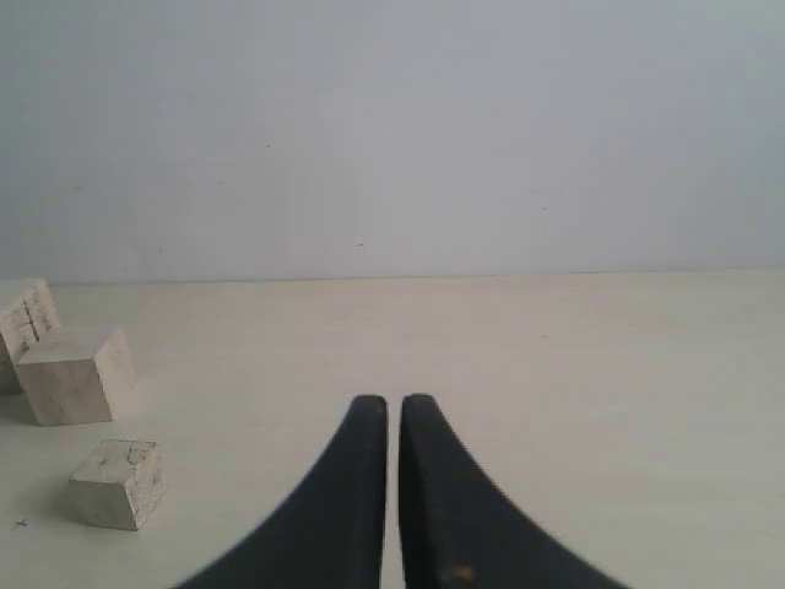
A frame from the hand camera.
What planar nudge makes the fingers point straight at the smallest cube near <118, 485> (metres)? Left: 0.162 m, down: 0.178 m.
At what distance from the camera does the smallest cube near <118, 485> appear (metres)? 0.369 m.
